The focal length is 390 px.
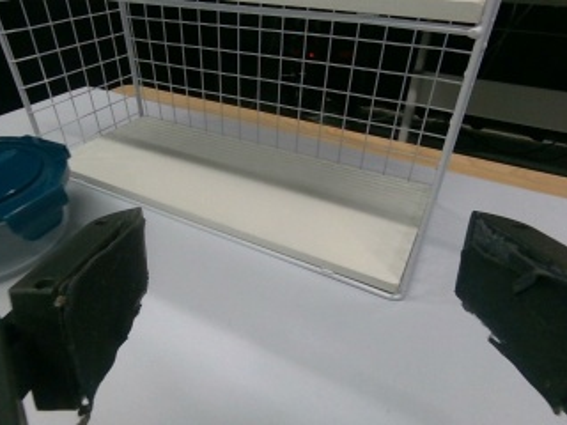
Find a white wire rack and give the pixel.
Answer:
(420, 231)

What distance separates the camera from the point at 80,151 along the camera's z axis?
1.442ft

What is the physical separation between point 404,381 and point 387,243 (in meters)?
0.117

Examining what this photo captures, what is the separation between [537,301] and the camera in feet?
0.245

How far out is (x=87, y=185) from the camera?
40.3 cm

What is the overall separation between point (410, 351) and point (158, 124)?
1.342 ft

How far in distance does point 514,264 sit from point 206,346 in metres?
0.214

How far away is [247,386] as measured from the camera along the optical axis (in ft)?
0.762

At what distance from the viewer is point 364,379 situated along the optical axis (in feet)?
0.789

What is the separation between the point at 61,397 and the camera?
6.5 centimetres

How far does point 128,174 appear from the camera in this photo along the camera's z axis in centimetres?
40.1

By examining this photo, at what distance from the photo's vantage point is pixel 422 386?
0.782ft

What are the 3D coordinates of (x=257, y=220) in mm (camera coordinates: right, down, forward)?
(-24, 7, 347)

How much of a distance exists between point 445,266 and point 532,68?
5.103 feet

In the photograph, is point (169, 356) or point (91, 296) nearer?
point (91, 296)

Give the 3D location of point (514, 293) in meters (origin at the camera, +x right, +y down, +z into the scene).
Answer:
(0.046, 0.016, 0.080)

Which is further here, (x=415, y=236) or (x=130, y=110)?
(x=130, y=110)

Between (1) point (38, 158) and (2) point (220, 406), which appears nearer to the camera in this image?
(2) point (220, 406)
